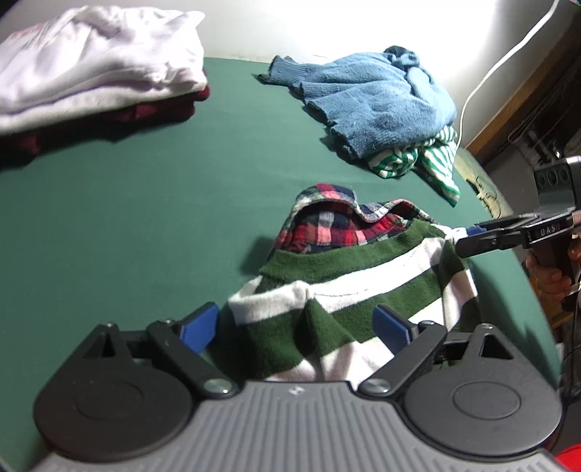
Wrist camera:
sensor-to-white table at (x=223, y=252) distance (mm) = Not in this picture
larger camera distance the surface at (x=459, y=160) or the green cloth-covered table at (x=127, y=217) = surface at (x=459, y=160)
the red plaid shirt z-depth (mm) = 182
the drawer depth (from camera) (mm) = No drawer visible
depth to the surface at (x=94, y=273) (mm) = 132
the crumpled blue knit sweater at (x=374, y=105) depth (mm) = 307
